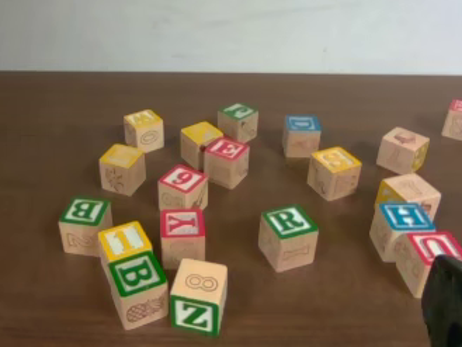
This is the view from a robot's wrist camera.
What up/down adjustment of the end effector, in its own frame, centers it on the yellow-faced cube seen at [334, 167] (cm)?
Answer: down: 11.8cm
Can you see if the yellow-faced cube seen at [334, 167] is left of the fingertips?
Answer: no
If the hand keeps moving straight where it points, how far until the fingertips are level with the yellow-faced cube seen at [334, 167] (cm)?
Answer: roughly 25.0cm
